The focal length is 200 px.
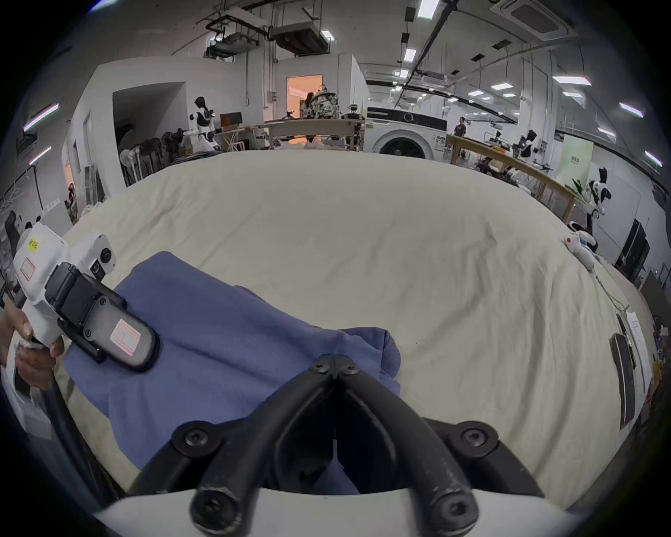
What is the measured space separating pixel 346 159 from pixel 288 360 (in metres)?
0.683

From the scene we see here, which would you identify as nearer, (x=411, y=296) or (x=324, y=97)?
(x=411, y=296)

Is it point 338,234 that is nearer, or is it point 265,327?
point 265,327

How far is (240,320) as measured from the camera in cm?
13.0

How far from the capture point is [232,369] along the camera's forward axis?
0.362ft

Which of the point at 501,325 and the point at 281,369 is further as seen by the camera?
the point at 501,325

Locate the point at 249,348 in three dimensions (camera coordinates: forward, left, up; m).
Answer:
(0.120, 0.058, -0.054)

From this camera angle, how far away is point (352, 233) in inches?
9.84

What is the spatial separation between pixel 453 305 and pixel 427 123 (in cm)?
145.1

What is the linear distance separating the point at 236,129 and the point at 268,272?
5.413 m

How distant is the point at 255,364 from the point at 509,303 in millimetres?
249

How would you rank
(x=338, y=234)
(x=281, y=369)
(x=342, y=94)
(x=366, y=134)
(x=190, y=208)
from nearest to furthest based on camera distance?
1. (x=281, y=369)
2. (x=338, y=234)
3. (x=190, y=208)
4. (x=366, y=134)
5. (x=342, y=94)

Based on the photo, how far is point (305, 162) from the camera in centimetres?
57.8

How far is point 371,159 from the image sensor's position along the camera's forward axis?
26.50 inches

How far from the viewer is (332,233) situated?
9.74 inches

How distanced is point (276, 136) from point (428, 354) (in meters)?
1.948

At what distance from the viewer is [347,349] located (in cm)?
11.8

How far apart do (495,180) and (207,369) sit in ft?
3.992

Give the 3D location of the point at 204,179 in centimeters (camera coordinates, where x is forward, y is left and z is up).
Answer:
(46.4, 38.3, 26.1)

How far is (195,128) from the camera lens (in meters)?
2.408

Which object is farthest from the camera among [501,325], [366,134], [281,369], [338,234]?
[366,134]

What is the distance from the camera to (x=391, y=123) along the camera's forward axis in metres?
1.104

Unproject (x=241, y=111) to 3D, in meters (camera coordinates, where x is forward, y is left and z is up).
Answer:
(4.284, 2.767, 4.660)
